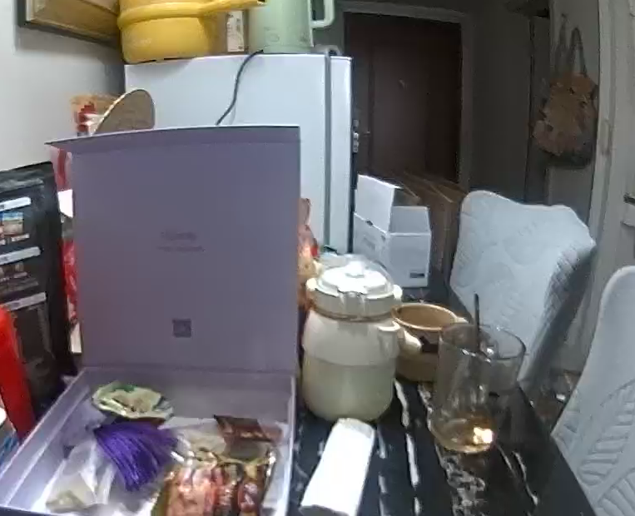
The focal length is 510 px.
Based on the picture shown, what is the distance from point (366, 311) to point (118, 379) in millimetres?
256

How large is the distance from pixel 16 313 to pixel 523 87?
10.763 feet

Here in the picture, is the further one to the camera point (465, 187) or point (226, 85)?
point (465, 187)

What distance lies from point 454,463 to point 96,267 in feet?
1.29

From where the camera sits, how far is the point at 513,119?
10.408 ft

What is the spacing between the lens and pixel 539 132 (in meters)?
2.23

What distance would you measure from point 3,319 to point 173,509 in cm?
22.0

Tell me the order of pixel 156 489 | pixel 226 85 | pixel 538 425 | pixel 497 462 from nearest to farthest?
1. pixel 156 489
2. pixel 497 462
3. pixel 538 425
4. pixel 226 85

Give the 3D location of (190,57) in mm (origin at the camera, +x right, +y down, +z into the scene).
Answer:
(-264, -464, 1076)

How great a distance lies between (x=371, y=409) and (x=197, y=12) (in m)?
0.93

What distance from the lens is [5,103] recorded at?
72.3 cm

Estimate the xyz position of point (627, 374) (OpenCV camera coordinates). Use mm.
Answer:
(324, 98, 452)

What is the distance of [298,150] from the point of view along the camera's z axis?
459 mm

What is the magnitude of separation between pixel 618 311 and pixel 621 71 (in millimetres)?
1687

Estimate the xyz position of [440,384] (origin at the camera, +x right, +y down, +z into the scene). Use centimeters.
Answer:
(12.1, 11.7, 47.5)

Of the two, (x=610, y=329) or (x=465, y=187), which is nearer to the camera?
(x=610, y=329)

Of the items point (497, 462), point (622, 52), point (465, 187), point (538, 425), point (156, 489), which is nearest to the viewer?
point (156, 489)

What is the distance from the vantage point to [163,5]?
99.0 centimetres

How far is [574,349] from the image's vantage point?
1932mm

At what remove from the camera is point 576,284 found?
23.66 inches

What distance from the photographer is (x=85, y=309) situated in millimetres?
472

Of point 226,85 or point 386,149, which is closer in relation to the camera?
point 226,85

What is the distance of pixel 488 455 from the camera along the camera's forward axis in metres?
0.46
